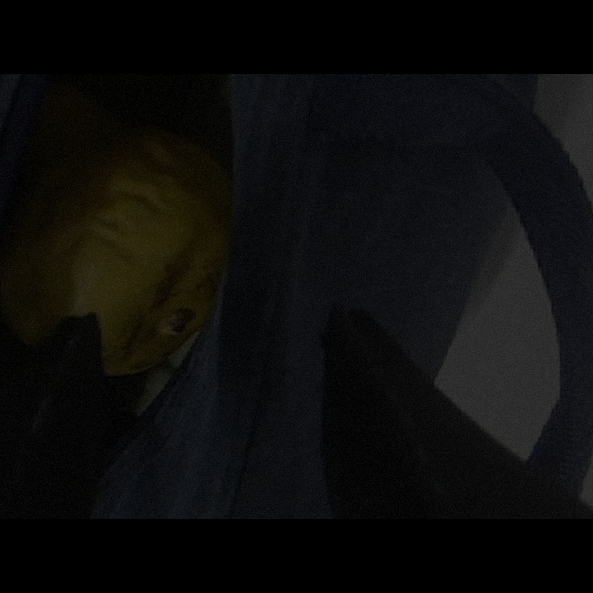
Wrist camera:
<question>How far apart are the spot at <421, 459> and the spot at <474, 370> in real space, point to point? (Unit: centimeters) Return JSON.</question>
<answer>{"estimate_cm": 22.3}</answer>
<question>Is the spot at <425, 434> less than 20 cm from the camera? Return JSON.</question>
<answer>{"estimate": true}</answer>
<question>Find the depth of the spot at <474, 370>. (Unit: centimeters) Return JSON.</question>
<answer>{"estimate_cm": 30.1}</answer>
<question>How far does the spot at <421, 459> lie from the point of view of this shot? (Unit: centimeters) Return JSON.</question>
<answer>{"estimate_cm": 8.4}</answer>
